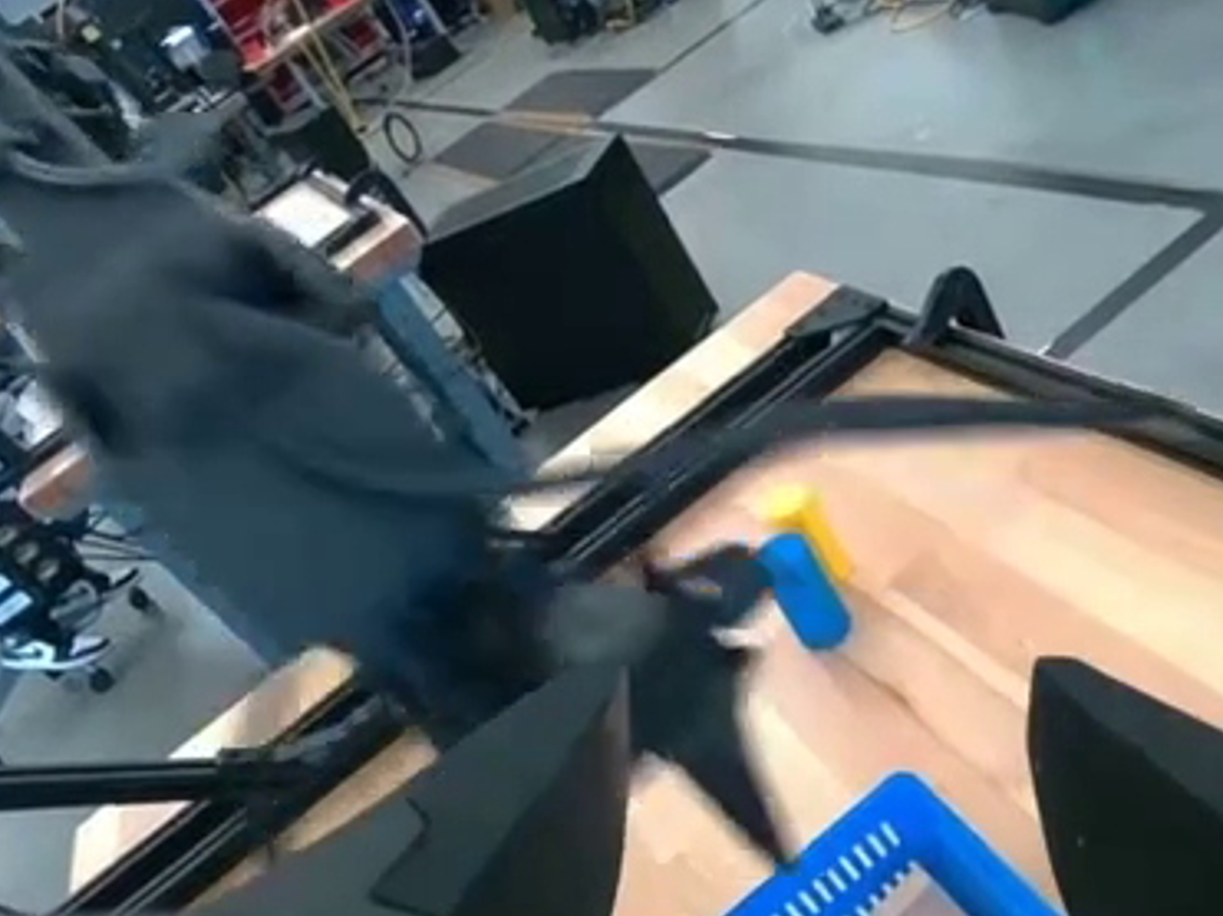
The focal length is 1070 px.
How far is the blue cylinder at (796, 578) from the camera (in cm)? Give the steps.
Actual size ≈ 6.7 cm
Endpoints: (773, 538), (834, 643)
Size in the image = √((834 - 773)² + (643 - 538)²) = 121 px
Distance from the camera = focal length · actual size / size in the image = 1070 · 6.7 / 121 = 59.2 cm
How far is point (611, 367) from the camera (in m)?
2.692
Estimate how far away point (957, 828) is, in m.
0.390
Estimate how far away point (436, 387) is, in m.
2.290
